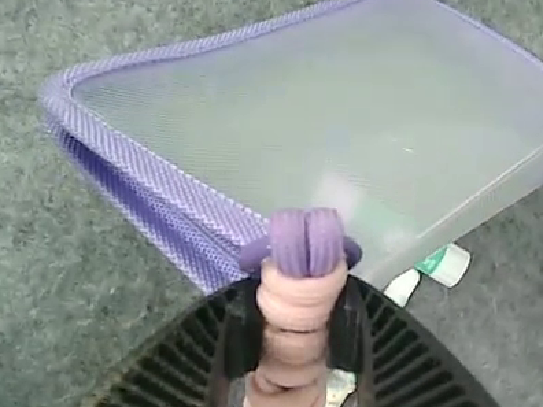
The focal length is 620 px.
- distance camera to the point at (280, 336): 125 millimeters
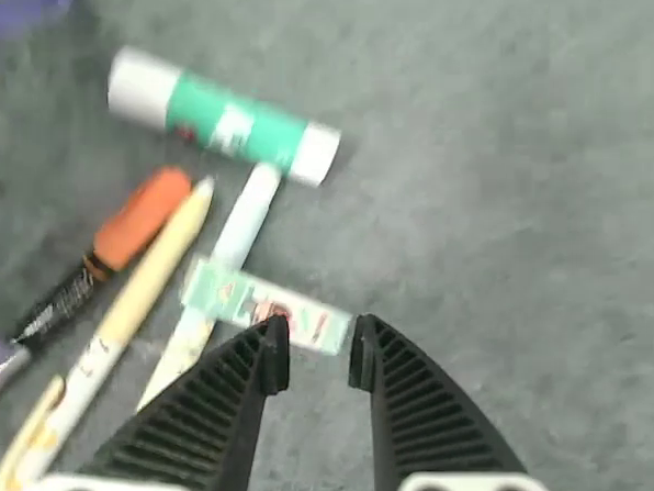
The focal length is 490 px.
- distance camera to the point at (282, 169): 188 millimeters
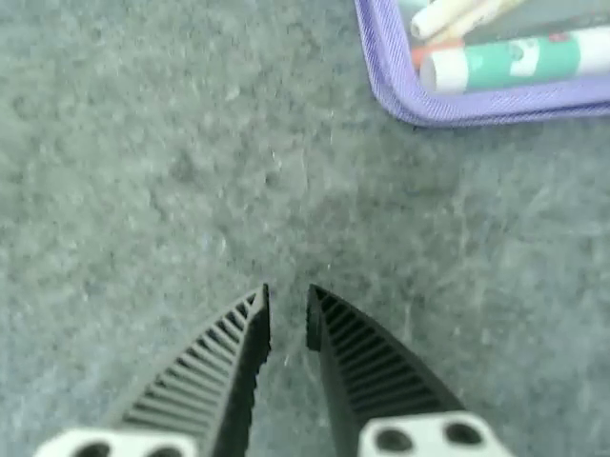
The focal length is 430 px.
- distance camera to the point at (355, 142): 187 millimeters
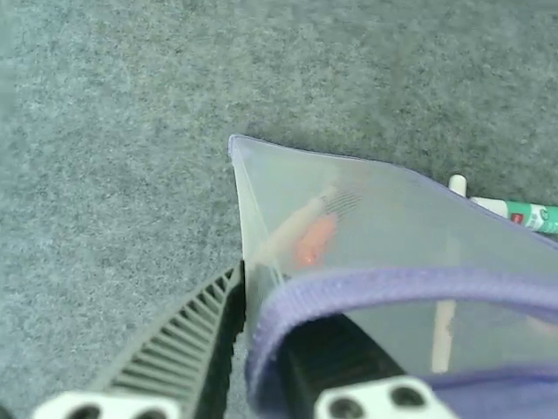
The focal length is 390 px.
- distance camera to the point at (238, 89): 296 millimeters
